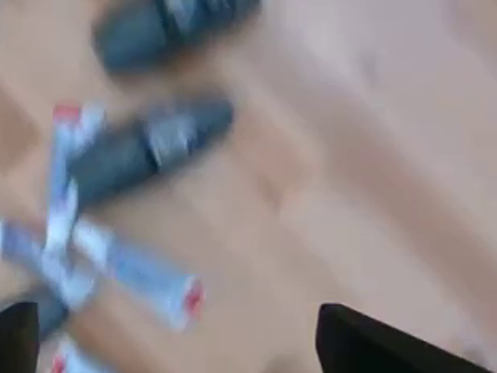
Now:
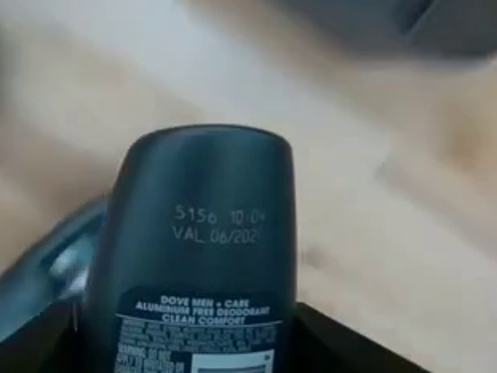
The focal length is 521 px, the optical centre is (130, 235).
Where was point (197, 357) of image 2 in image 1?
out of view
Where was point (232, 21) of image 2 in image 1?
out of view
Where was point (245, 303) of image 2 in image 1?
out of view
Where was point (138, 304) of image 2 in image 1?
out of view
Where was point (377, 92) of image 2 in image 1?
out of view
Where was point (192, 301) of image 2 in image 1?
out of view
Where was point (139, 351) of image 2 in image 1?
out of view
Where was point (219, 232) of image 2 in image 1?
out of view
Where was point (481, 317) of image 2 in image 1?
out of view
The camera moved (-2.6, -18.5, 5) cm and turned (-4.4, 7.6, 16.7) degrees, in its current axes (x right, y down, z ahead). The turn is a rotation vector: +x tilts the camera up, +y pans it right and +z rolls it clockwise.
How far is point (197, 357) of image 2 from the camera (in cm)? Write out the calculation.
Match in image 1: out of view, so can't triangulate
Depth ~ 7.8 cm
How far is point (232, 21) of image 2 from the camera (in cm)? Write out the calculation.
Match in image 1: out of view, so can't triangulate
Depth ~ 25.7 cm
